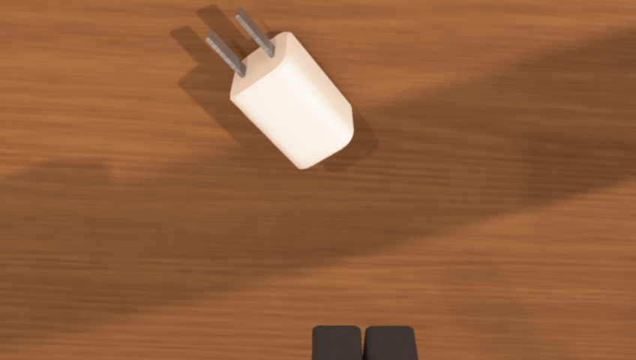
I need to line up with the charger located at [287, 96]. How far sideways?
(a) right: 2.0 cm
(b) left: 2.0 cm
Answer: (b) left: 2.0 cm
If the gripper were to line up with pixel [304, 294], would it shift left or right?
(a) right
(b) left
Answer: (b) left
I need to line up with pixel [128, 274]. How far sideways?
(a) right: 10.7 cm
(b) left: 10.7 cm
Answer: (b) left: 10.7 cm
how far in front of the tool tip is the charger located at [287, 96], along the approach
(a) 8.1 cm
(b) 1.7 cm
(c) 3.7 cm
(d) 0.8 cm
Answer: (a) 8.1 cm
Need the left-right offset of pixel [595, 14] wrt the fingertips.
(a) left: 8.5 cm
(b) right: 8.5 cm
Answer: (b) right: 8.5 cm
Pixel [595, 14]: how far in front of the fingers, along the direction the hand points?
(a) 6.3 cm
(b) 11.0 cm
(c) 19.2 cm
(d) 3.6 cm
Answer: (b) 11.0 cm
